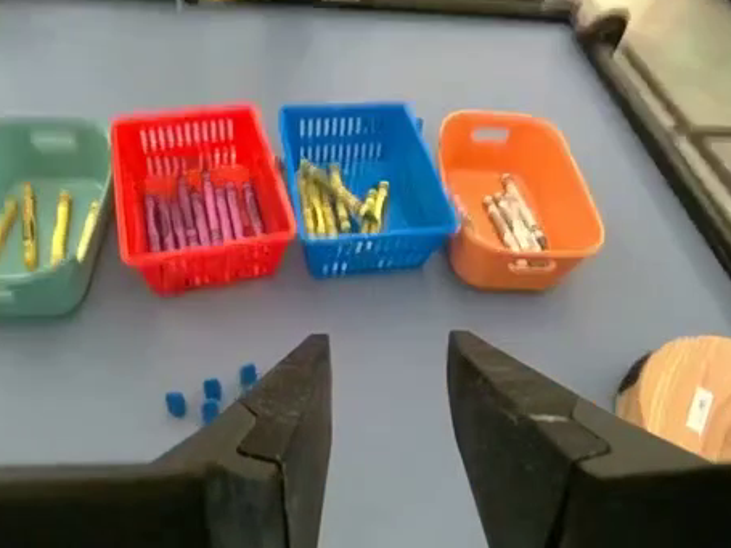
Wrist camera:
- Euclidean distance to the orange tray at (494, 143) from fingertips: 40cm
- jaw tips to the yellow crayon at (5, 219) forward along the gripper's axis: 29cm
- the purple crayon at (219, 195) depth estimate: 43cm
- gripper lateral delta to the yellow crayon at (5, 219): left: 26cm
